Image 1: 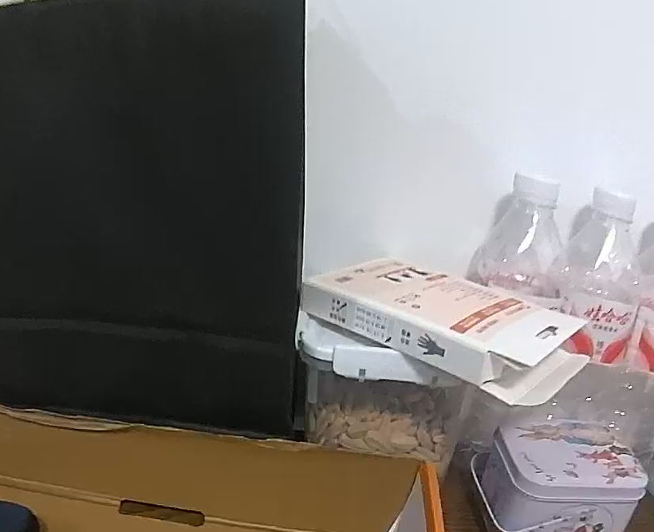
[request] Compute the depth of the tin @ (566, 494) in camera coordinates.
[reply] 32.9 centimetres
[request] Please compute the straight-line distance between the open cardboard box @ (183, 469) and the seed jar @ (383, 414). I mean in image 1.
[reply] 12.8 centimetres
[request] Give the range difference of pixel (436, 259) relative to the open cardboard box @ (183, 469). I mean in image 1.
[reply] 9.8 centimetres
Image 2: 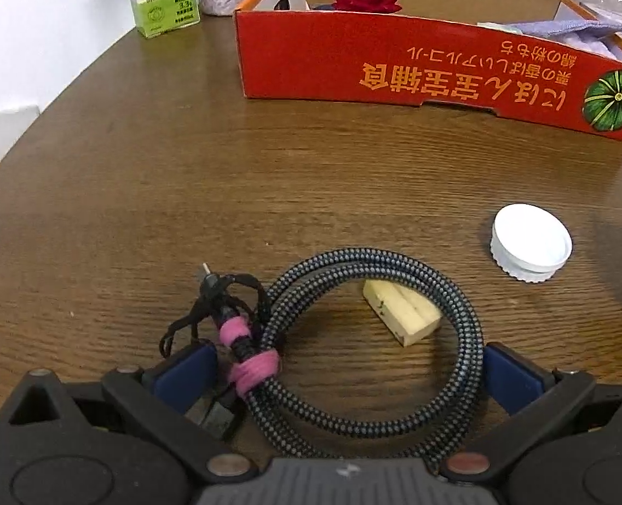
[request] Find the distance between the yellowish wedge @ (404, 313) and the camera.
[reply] 15.4 centimetres
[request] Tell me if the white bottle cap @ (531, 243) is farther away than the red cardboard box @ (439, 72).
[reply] no
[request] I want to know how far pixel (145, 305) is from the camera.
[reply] 17.6 centimetres
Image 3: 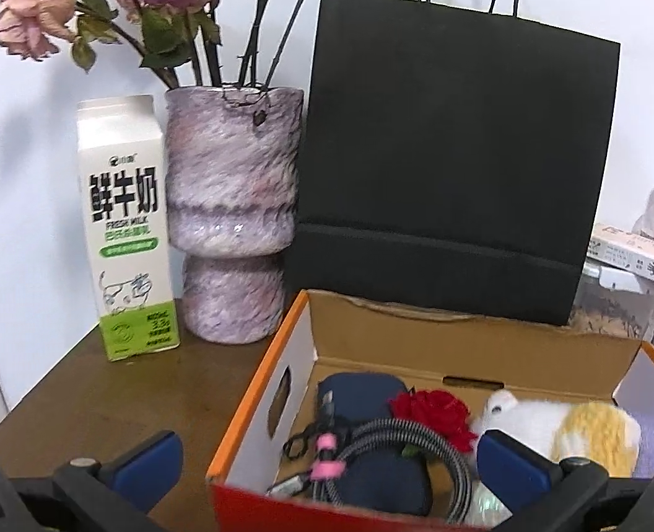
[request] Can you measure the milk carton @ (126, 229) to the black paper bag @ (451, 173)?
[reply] 26.9 centimetres
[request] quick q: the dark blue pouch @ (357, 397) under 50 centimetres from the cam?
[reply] yes
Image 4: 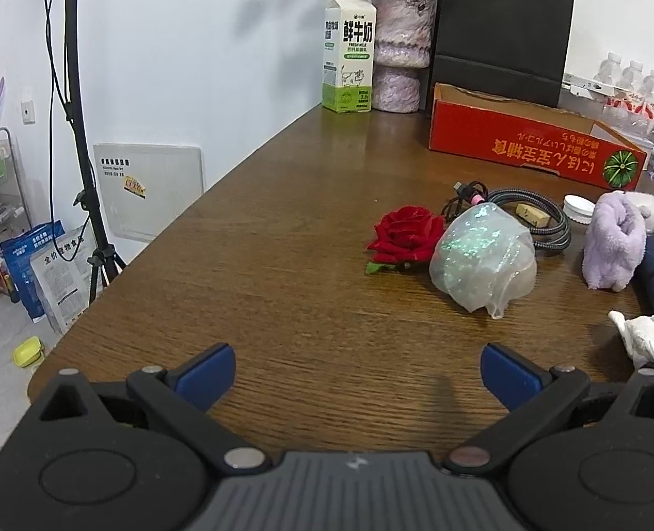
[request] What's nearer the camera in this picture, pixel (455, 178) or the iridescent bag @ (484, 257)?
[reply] the iridescent bag @ (484, 257)
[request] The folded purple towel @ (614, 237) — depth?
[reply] 21.5 centimetres
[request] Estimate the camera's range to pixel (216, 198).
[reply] 34.2 centimetres
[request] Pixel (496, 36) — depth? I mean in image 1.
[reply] 38.1 centimetres
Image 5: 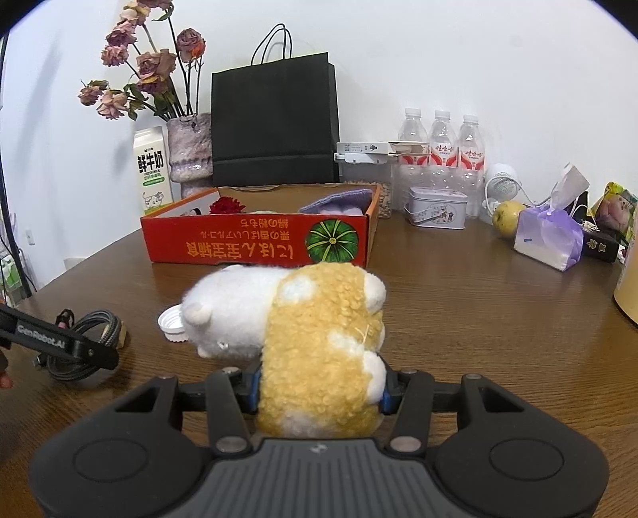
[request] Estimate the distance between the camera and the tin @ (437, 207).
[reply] 47.7 centimetres
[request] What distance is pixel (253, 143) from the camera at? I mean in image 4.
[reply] 91.1 centimetres
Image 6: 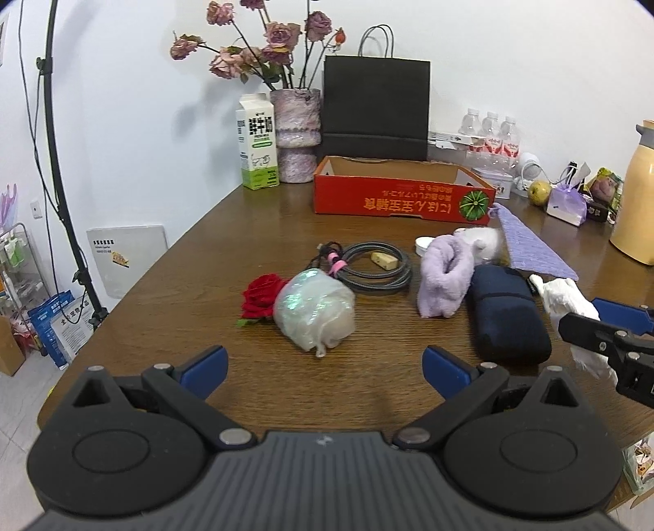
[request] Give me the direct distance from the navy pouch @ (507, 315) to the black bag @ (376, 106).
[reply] 57.5 centimetres
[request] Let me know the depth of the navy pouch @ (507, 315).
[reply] 23.7 centimetres
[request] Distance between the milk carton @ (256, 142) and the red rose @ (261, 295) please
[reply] 49.8 centimetres
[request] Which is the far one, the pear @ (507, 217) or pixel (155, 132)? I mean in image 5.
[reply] pixel (155, 132)
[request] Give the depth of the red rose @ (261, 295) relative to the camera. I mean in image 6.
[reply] 26.8 centimetres
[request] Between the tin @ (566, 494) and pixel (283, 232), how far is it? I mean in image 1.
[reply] 23.1 centimetres
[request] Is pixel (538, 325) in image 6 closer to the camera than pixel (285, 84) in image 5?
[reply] yes
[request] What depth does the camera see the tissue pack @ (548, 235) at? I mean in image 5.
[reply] 33.4 centimetres
